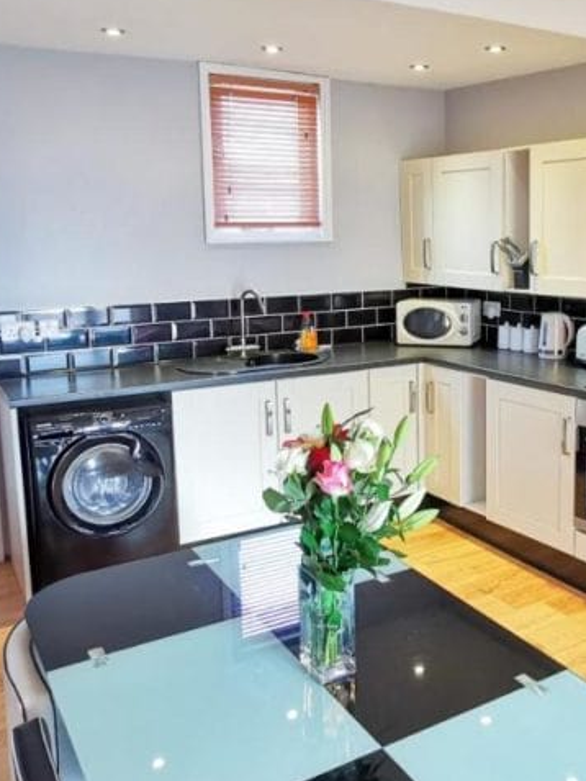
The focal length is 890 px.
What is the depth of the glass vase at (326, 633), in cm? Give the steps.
Opposite edges: (326, 582), (326, 685)
Physical span ≈ 20.1 cm
Span in the image = 685 - 582 = 103 px
Distance from the camera = focal length · physical span / span in the image = 890 · 20.1 / 103 = 173.7 cm
